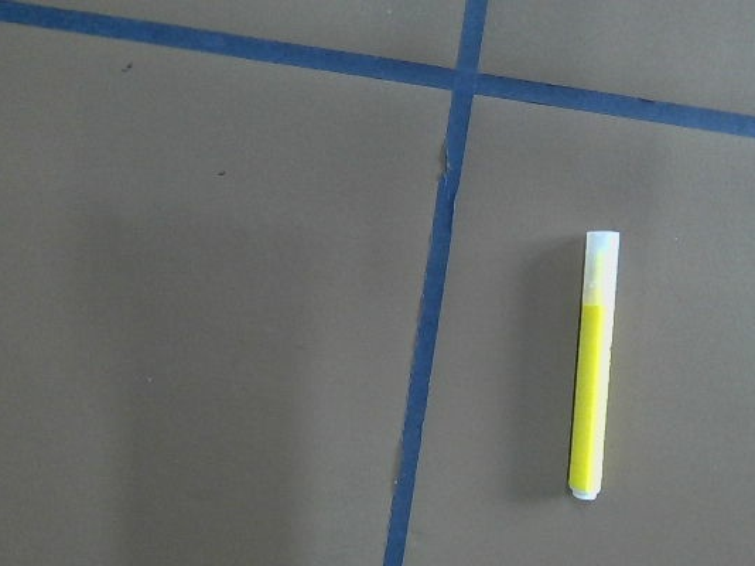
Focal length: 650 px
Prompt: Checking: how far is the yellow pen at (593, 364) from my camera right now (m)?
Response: ~0.323 m

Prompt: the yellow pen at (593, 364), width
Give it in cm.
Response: ~1.6 cm

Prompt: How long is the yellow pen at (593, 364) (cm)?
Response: ~13.4 cm

